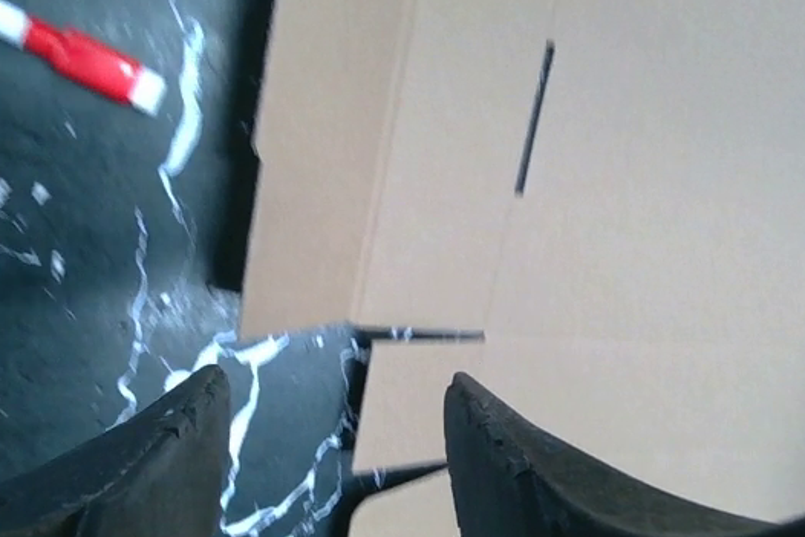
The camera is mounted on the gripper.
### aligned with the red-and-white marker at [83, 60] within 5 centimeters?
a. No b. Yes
a

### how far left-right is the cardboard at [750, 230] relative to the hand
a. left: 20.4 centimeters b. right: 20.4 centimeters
b

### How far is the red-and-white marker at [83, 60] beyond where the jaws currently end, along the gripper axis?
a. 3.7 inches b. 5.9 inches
a

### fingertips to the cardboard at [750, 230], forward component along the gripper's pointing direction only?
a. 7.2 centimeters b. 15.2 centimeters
b

